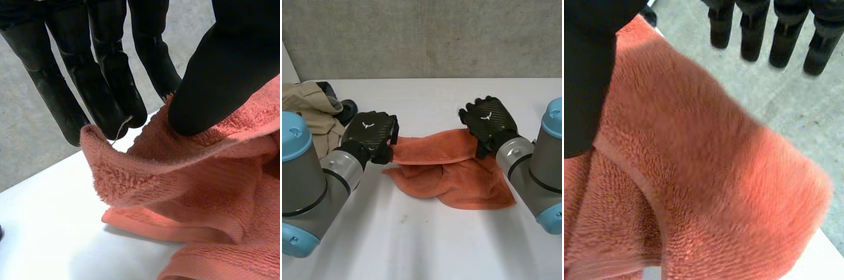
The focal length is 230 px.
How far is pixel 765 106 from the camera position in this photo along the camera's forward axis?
646mm

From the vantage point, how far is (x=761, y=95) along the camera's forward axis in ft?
2.137

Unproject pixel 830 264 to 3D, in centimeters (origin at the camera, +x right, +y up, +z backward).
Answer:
(26.3, -25.9, -46.9)

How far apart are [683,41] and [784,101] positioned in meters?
0.414

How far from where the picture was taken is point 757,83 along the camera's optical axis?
25.86 inches

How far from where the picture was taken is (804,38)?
586 mm

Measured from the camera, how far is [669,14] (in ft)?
2.697

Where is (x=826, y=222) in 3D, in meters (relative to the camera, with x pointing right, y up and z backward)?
(0.309, -0.209, -0.571)

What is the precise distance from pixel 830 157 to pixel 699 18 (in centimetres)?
58.7

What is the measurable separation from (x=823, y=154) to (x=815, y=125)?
0.251ft

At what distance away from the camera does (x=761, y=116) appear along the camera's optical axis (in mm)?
653

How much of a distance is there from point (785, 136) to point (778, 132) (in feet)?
0.077

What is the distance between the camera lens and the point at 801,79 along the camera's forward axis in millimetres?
593

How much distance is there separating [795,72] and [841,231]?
0.421 m

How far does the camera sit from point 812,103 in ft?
1.906

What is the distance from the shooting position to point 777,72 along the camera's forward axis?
62.5cm

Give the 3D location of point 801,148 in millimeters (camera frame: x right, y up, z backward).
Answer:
(256, -22, -599)

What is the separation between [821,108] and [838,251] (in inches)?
14.09
